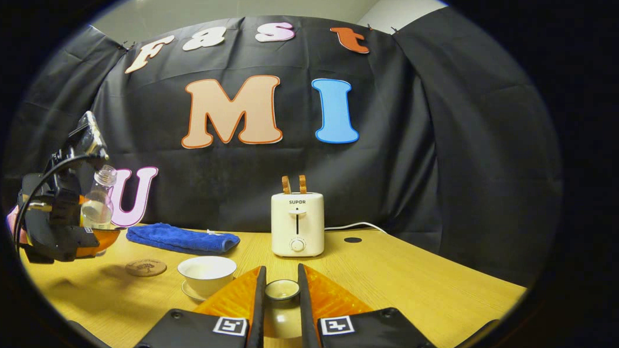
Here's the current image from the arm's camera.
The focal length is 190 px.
Is the spot at pixel (x=427, y=128) at a shallower depth than the teacup lid located at (x=282, y=290)? Format: JSON
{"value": false}
Who's farther from the camera here, the spot at pixel (x=267, y=239) or the spot at pixel (x=325, y=130)? Format: JSON
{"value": "spot at pixel (x=325, y=130)"}
Camera-to-spot at pixel (x=373, y=256) range (cm)? Format: JSON
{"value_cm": 41.7}
How far away from the viewer does the spot at pixel (x=152, y=138) sit (cm)? Format: JSON
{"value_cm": 62.0}
Camera distance of the spot at pixel (x=427, y=206) (cm)? Format: JSON
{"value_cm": 70.1}
is the spot at pixel (x=133, y=239) further away than 10 centimetres from cam
Format: JSON
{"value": true}
How far apart are the spot at pixel (x=133, y=239) and the teacup lid located at (x=282, y=290) in real space, point to point (cm)? Format: JSON
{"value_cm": 59.2}
